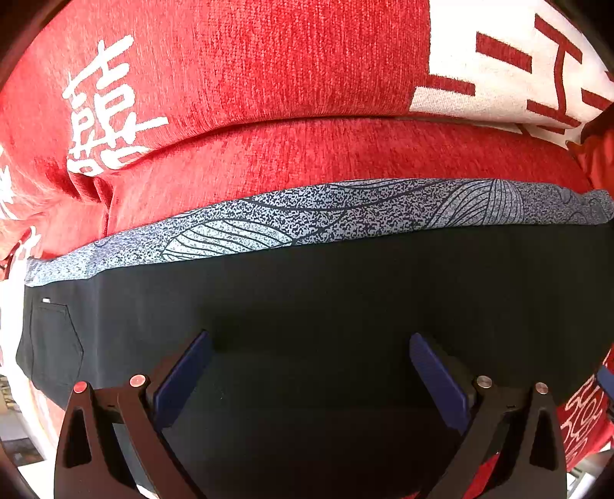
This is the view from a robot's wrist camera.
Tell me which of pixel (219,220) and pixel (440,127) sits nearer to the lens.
Pixel (219,220)

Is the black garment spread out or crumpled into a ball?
It is spread out.

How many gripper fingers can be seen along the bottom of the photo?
There are two gripper fingers.

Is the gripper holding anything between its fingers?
No, nothing is clearly gripped.

